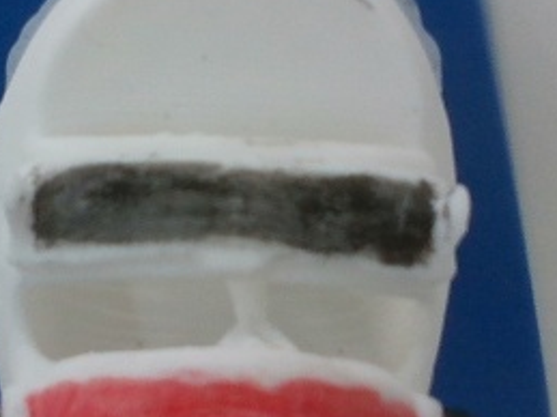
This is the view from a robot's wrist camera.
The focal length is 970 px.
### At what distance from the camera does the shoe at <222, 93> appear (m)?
The camera is 0.101 m from the shoe at <222, 93>.

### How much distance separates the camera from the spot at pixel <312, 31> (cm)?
It's 10.4 cm away.

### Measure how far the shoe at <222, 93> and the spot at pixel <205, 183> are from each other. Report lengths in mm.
About 11 mm, straight-line.

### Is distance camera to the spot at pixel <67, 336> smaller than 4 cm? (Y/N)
N

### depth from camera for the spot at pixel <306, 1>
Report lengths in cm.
Looks like 10.5 cm.

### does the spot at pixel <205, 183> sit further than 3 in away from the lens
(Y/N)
Y

